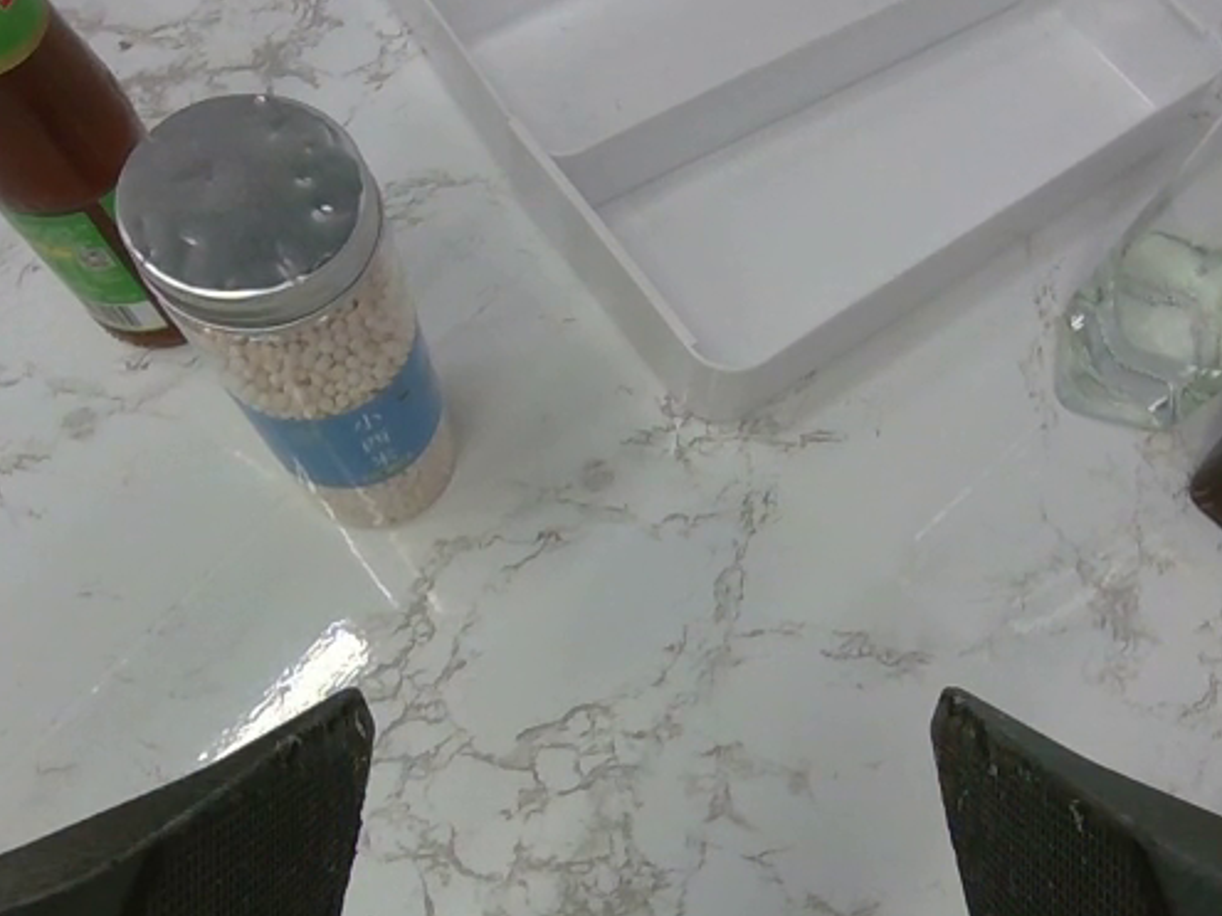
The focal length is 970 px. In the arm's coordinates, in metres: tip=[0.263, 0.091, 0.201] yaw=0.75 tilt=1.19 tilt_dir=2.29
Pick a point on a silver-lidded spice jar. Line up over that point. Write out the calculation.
Silver-lidded spice jar: at (250, 211)
Spot straight below the gripper: (613, 823)
Offset right in the picture ≈ -0.087 m
Offset up in the picture ≈ 0.124 m
Picture right, in the arm's axes = (cos(yaw), sin(yaw)) = (cos(0.75), sin(0.75)) = (0.732, 0.682)
Picture up, in the arm's axes = (-sin(yaw), cos(yaw)) = (-0.682, 0.732)
Move = offset right × picture right + offset up × picture up = -0.087 × (0.732, 0.682) + 0.124 × (-0.682, 0.732) = (-0.148, 0.031) m
New position = tip + move = (0.263, 0.091) + (-0.148, 0.031) = (0.115, 0.122) m
Length of the move = √((-0.148)² + 0.031²) = 0.151 m
Lined up already (within 0.02 m)? 0.151 ≥ 0.02, so no
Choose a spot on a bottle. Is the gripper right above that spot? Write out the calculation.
Bottle: at (25, 107)
Spot straight below the gripper: (613, 823)
Offset right in the picture ≈ -0.166 m
Offset up in the picture ≈ 0.182 m
Picture right, in the arm's axes = (cos(yaw), sin(yaw)) = (cos(0.75), sin(0.75)) = (0.732, 0.682)
Picture up, in the arm's axes = (-sin(yaw), cos(yaw)) = (-0.682, 0.732)
Move = offset right × picture right + offset up × picture up = -0.166 × (0.732, 0.682) + 0.182 × (-0.682, 0.732) = (-0.246, 0.020) m
New position = tip + move = (0.263, 0.091) + (-0.246, 0.020) = (0.017, 0.111) m
Length of the move = √((-0.246)² + 0.020²) = 0.247 m
Lined up (within 0.02 m)? 0.247 ≥ 0.02, so no
